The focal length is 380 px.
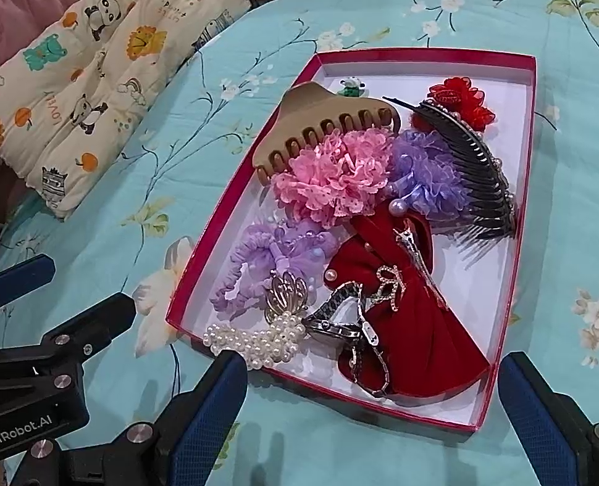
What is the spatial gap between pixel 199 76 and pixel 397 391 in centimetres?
44.5

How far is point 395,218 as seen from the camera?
0.739 feet

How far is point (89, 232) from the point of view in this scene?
396 mm

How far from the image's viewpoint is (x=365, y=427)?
0.19 metres

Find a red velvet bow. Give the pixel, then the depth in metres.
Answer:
(424, 324), 0.187 metres

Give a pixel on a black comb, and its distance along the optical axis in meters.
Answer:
(486, 182), 0.206 meters

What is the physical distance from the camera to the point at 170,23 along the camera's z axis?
47.6 centimetres

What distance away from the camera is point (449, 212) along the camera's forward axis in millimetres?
214

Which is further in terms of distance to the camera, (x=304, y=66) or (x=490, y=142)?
(x=304, y=66)

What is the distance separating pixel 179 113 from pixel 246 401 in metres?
0.36

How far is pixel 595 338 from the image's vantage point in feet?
0.52

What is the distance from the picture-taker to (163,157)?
0.41 m

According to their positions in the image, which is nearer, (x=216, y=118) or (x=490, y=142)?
(x=490, y=142)

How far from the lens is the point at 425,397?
0.566ft

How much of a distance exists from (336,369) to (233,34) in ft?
1.51

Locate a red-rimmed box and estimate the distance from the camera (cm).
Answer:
(424, 53), 29.4 cm

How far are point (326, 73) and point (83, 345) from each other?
32.8 centimetres

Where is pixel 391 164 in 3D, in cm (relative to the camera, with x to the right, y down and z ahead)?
(5.8, -5.1, 23.6)

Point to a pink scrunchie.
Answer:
(338, 176)

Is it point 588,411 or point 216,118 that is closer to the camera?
point 588,411

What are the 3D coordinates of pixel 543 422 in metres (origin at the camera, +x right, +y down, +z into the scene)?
(0.055, 0.043, 0.068)

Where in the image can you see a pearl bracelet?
(257, 339)

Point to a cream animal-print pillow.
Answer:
(103, 77)
